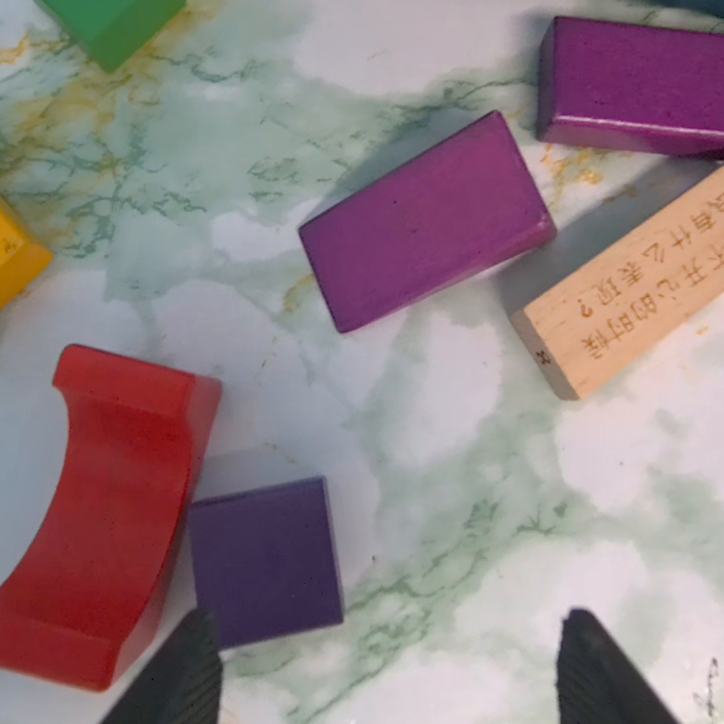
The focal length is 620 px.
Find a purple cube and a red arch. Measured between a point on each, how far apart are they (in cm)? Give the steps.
Purple cube: at (265, 560), depth ~ 13.5 cm
Red arch: at (95, 521), depth ~ 13.3 cm
Gap across the image ~ 3.7 cm
Depth gap = 13.5 - 13.3 = 0.2 cm
Total distance = sqrt(gap across the image**2 + depth gap**2) = sqrt(3.7**2 + 0.2**2) = 3.7 cm
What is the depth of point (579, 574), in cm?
15.4
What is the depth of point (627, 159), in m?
0.176
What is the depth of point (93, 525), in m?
0.133
